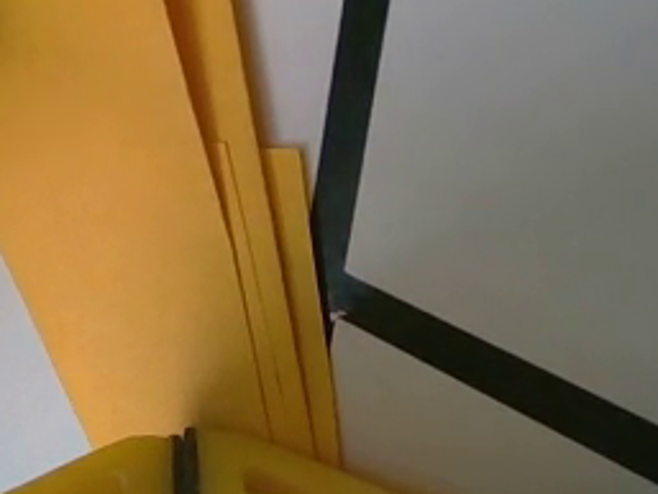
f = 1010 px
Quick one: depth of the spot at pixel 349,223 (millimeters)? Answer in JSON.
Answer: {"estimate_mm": 80}
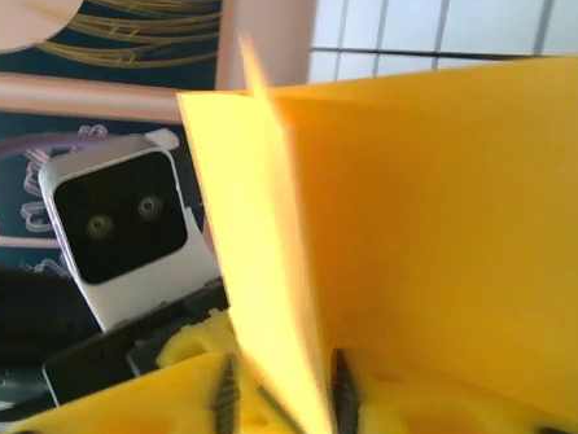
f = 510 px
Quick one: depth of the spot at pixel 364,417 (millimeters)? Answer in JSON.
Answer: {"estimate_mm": 73}
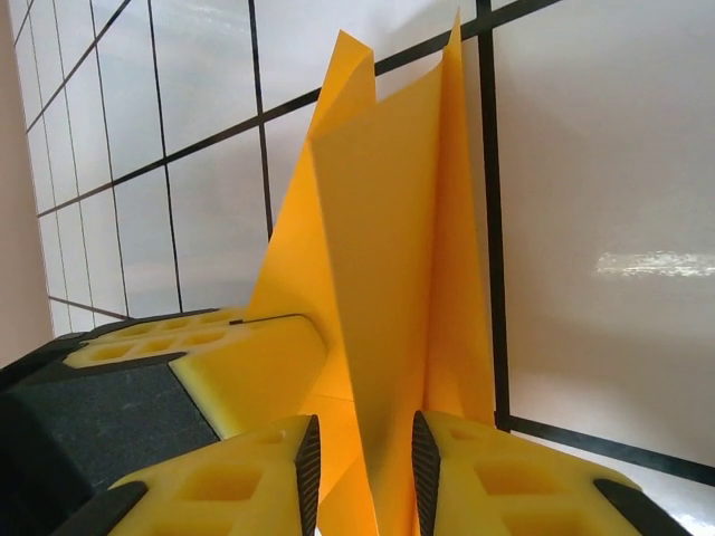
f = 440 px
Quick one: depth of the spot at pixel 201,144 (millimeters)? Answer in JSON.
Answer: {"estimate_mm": 217}
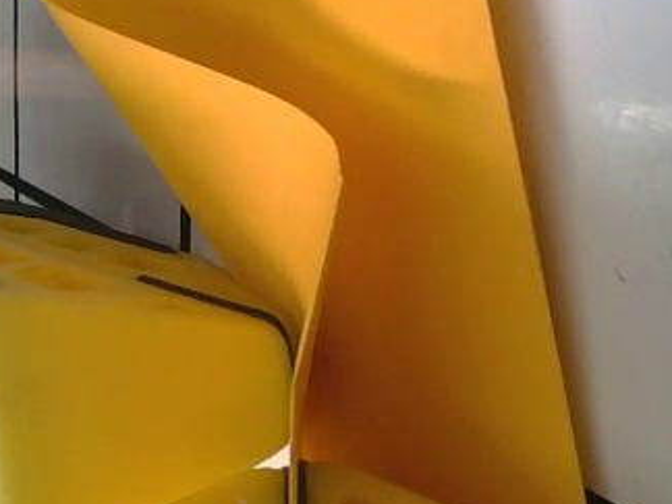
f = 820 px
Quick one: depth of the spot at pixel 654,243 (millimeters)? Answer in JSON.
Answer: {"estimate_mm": 68}
